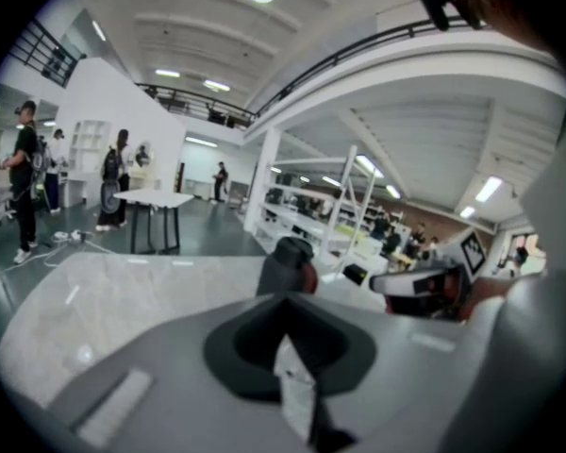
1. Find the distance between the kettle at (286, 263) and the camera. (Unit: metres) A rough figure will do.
Approximately 0.31 metres.
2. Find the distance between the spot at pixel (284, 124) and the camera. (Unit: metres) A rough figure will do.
Approximately 2.29 metres.
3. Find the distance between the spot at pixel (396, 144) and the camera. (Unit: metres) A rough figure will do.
Approximately 1.98 metres.
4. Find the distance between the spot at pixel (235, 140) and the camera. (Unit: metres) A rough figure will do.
Approximately 4.32 metres.
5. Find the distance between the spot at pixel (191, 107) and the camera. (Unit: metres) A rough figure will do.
Approximately 3.54 metres.
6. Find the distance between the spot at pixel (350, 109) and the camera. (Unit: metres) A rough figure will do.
Approximately 1.60 metres.
